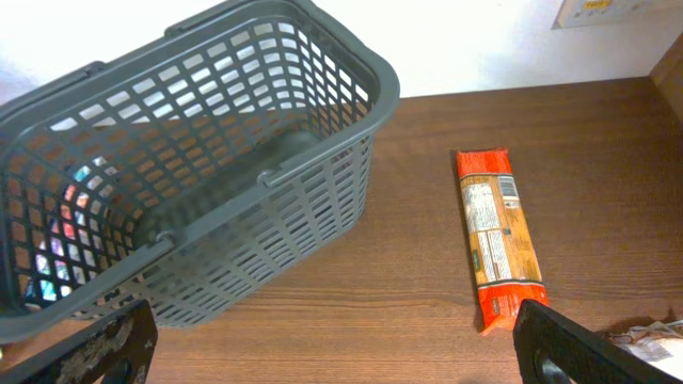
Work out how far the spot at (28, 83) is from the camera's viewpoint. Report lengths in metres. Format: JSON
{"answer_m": 0.674}
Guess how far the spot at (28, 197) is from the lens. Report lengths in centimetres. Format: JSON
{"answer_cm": 41.1}
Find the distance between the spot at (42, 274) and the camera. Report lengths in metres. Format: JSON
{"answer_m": 0.346}
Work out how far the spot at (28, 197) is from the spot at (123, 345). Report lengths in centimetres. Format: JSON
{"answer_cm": 46.5}
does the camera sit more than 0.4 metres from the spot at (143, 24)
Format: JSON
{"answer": true}
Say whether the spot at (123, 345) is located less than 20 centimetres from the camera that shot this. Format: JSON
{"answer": true}
